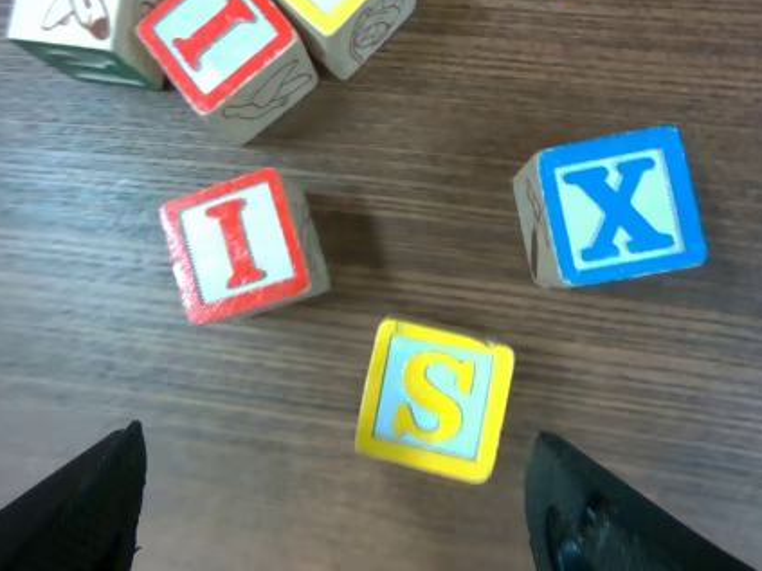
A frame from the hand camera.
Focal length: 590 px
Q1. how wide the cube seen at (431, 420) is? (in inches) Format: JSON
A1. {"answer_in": 1.2}

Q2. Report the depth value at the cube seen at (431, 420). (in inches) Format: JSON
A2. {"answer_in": 4.9}

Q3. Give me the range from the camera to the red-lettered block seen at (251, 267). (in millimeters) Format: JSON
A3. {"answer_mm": 132}

